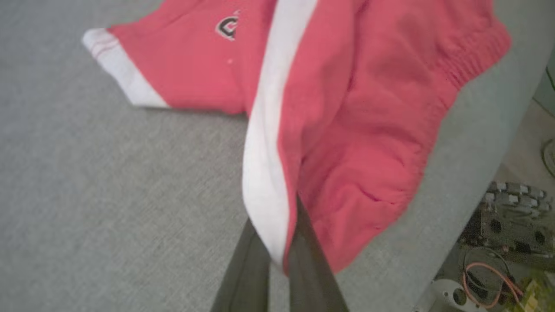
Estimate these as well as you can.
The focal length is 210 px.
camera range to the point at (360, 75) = 5 inches
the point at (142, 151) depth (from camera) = 5 inches
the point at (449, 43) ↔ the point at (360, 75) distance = 4 inches
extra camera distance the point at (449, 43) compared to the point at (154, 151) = 1 inch
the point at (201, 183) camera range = 5 inches
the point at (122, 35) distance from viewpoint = 5 inches
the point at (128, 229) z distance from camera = 5 inches
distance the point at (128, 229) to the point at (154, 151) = 2 inches
